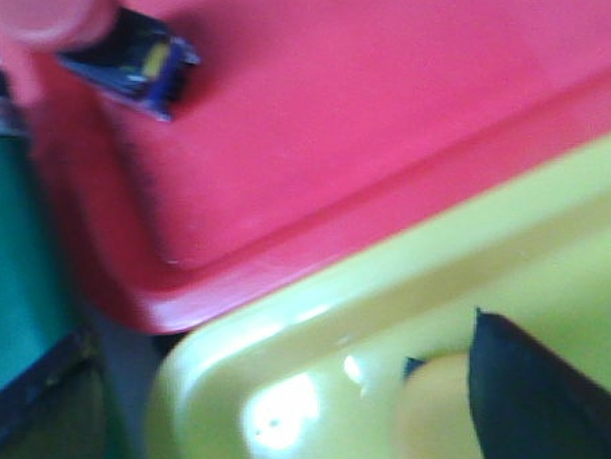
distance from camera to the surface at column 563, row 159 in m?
about 0.205m
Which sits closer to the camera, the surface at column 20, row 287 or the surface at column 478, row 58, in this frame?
the surface at column 20, row 287
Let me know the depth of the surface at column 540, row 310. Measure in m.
about 0.229m
